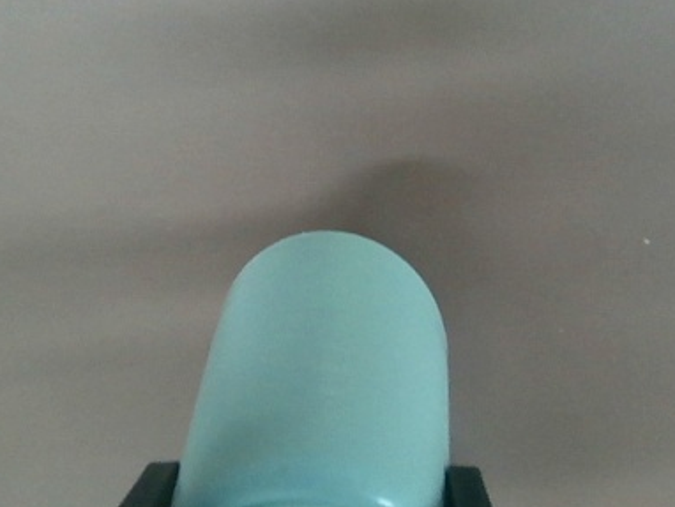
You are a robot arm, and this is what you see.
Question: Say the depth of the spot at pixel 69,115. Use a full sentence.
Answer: The range from the camera to the spot at pixel 69,115 is 29.7cm.

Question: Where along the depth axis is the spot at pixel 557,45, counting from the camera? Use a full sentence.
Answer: In this image, the depth of the spot at pixel 557,45 is roughly 26.7cm.

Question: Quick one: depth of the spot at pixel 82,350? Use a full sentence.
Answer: The camera's distance to the spot at pixel 82,350 comes out to 34.7cm.

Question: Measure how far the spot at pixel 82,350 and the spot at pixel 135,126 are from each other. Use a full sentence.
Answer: The estimated distance from the spot at pixel 135,126 to the spot at pixel 82,350 is 12.2cm.

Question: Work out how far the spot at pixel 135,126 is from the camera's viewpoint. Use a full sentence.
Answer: From where the picture was taken, the spot at pixel 135,126 is about 29.6cm away.

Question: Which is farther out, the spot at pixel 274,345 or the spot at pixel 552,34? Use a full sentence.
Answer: Seen from the camera, of the spot at pixel 274,345 and the spot at pixel 552,34 the further one is the spot at pixel 552,34.

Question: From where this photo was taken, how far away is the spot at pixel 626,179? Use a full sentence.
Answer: Along the camera's viewing axis, the spot at pixel 626,179 is 28.7cm out.

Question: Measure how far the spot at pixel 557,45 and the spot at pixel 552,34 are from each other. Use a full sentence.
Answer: Between the spot at pixel 557,45 and the spot at pixel 552,34, the distance is 0.5cm.

